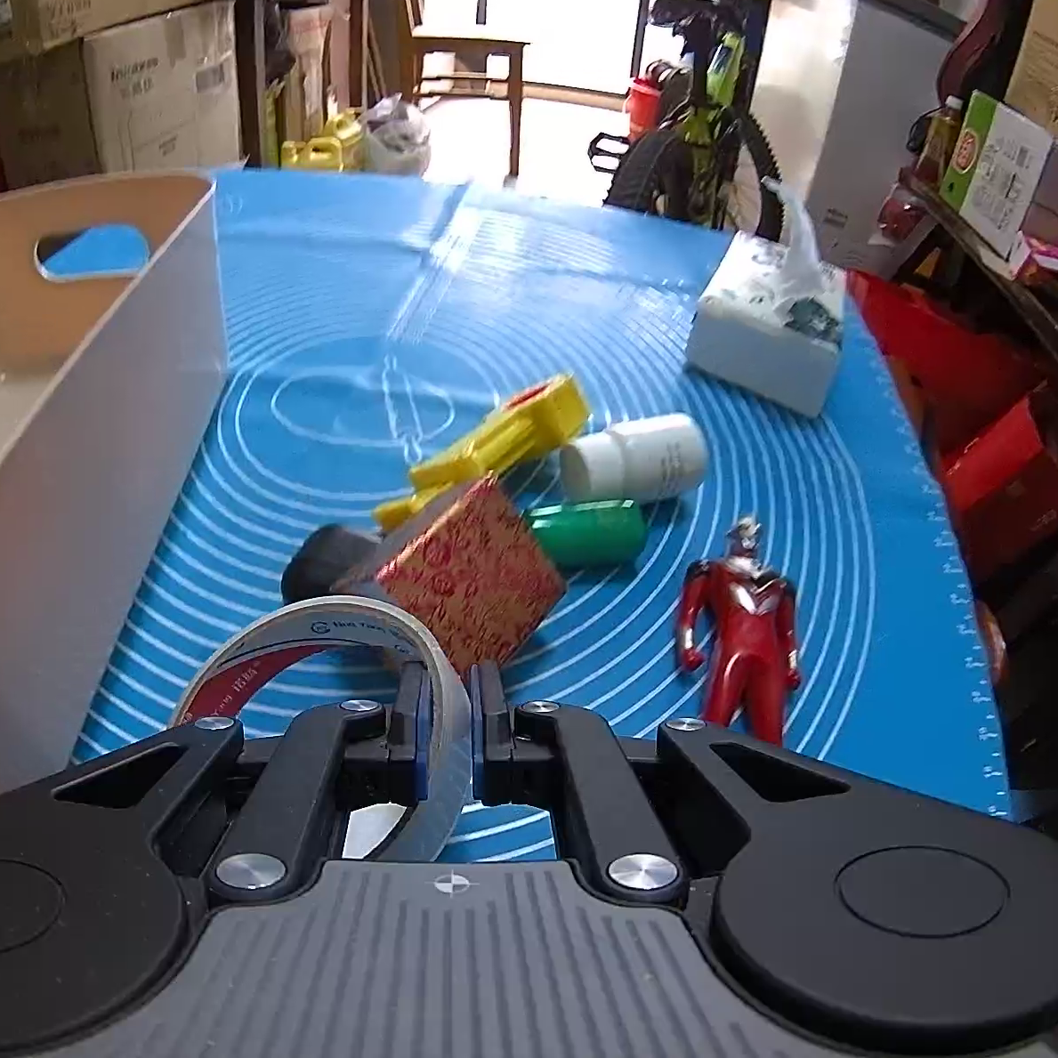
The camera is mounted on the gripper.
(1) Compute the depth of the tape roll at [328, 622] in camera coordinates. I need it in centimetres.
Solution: The tape roll at [328, 622] has a depth from the camera of 15.1 centimetres.
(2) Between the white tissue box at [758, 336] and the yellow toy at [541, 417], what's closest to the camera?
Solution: Between the white tissue box at [758, 336] and the yellow toy at [541, 417], the one closer to the camera is the yellow toy.
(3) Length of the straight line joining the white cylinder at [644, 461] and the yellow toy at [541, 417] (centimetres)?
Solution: The white cylinder at [644, 461] and the yellow toy at [541, 417] sit about 4.9 centimetres from each other.
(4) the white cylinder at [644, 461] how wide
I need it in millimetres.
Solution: The white cylinder at [644, 461] has a width of 36 millimetres.
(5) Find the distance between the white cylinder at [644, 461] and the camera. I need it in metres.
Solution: In camera coordinates, the white cylinder at [644, 461] has a depth of 0.278 metres.
